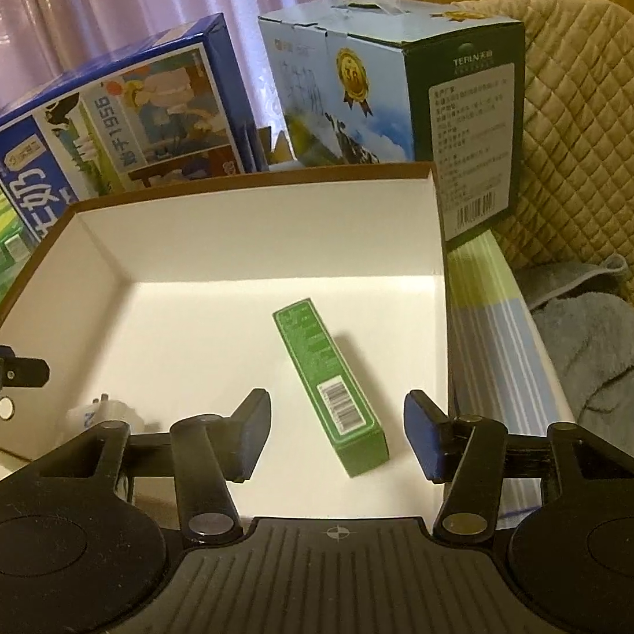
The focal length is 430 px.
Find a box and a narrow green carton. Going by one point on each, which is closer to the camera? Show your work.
Box: pixel (375, 79), depth ≈ 29.2 cm
Narrow green carton: pixel (346, 416), depth ≈ 24.5 cm
Comparison: 24.5 < 29.2
Closer: narrow green carton
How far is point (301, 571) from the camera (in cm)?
4.8
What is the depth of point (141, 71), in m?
0.30
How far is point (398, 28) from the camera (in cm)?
27.3
